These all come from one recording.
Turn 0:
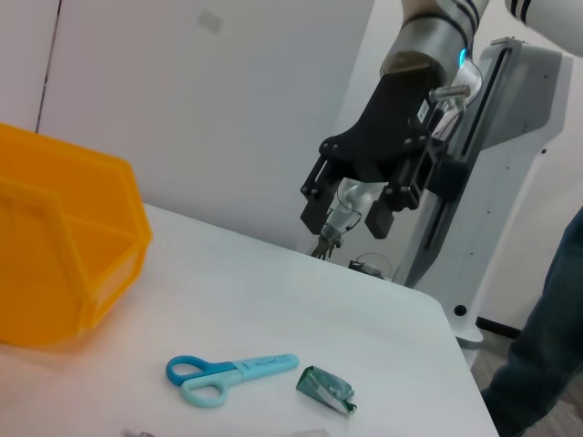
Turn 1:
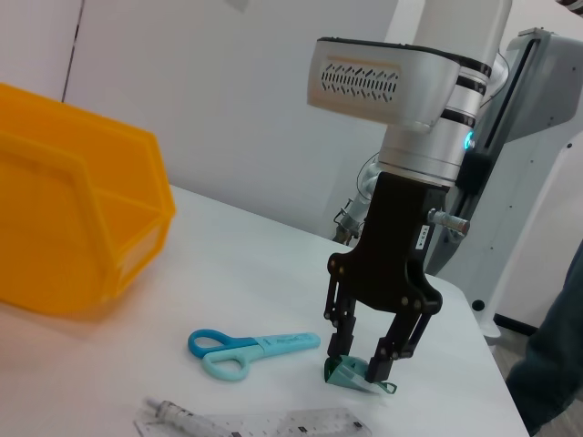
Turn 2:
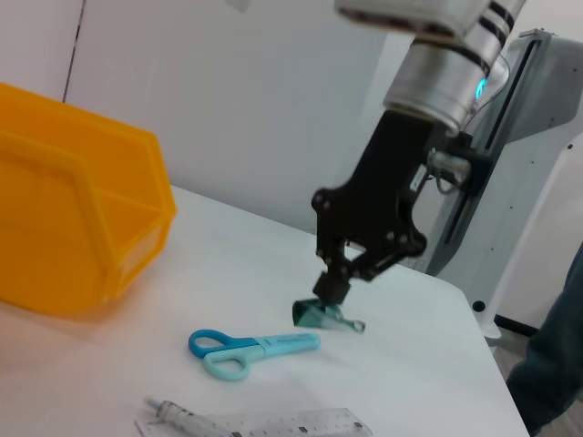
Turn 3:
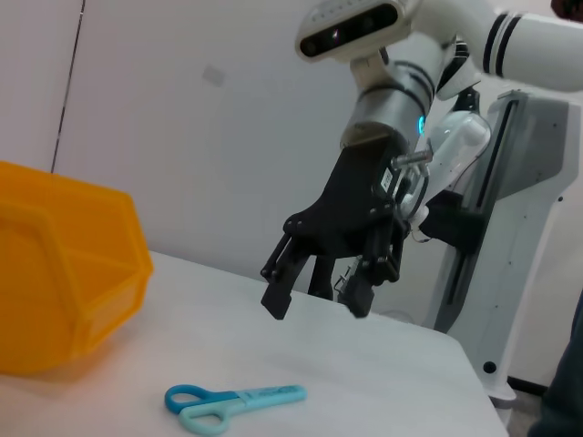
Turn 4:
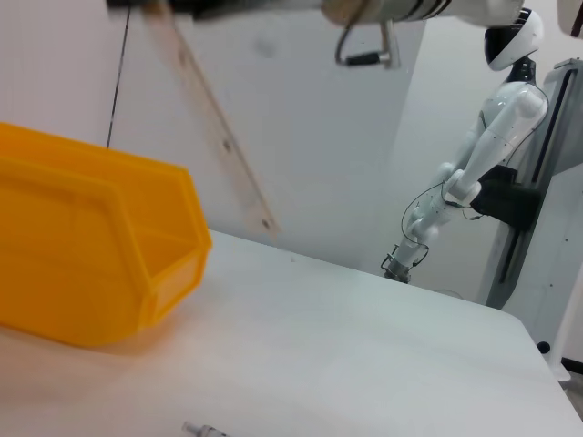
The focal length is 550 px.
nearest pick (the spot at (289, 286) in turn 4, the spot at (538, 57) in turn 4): the spot at (289, 286) in turn 4
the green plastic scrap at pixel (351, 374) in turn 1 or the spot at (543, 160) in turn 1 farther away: the spot at (543, 160) in turn 1
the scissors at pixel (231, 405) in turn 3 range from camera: 39.8 cm
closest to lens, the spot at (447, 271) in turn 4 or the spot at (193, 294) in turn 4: the spot at (193, 294) in turn 4
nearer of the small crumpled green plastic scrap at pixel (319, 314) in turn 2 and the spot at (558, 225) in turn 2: the small crumpled green plastic scrap at pixel (319, 314) in turn 2
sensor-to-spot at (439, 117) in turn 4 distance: 231.3 cm
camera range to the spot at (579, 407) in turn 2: 227.0 cm
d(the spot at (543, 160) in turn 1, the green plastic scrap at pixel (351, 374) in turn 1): 166.0 cm
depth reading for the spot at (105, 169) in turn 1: 46.9 cm
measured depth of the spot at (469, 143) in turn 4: 195.9 cm
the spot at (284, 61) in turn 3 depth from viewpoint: 75.8 cm
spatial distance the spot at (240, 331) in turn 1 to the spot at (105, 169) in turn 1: 17.7 cm
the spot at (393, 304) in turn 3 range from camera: 234.6 cm
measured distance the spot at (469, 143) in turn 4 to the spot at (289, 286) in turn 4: 153.4 cm
